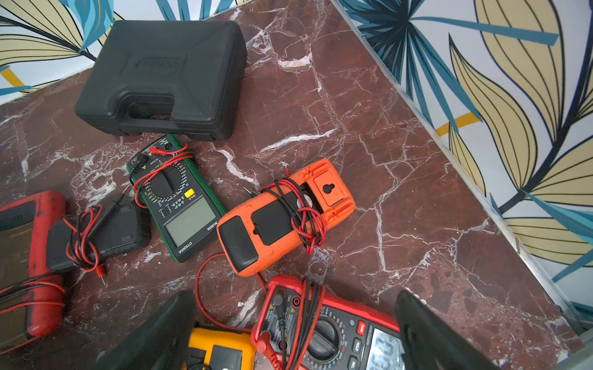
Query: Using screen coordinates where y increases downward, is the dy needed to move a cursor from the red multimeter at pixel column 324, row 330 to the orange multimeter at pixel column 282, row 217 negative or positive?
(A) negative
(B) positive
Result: A
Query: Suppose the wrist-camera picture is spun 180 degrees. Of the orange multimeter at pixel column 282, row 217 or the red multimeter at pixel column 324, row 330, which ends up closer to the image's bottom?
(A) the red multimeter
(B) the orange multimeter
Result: B
